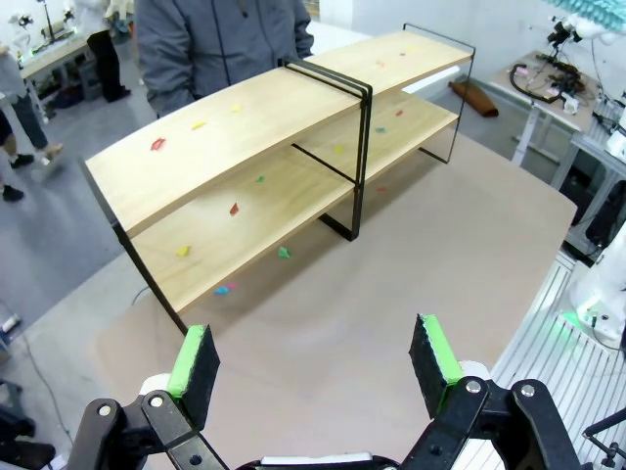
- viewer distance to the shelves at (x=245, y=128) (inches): 18.6
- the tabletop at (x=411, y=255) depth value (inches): 29.7
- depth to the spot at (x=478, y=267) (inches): 28.7
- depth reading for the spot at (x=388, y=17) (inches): 91.6
